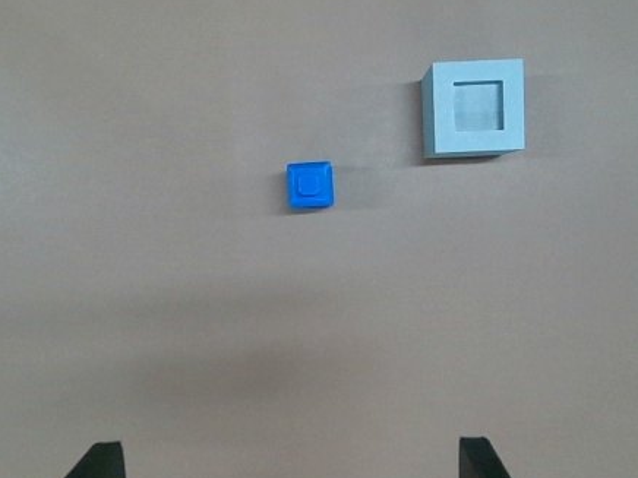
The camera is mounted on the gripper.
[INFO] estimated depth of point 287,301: 66.4 cm
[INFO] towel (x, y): No towel in view
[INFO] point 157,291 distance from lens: 66.9 cm
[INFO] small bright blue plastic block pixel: 312,187
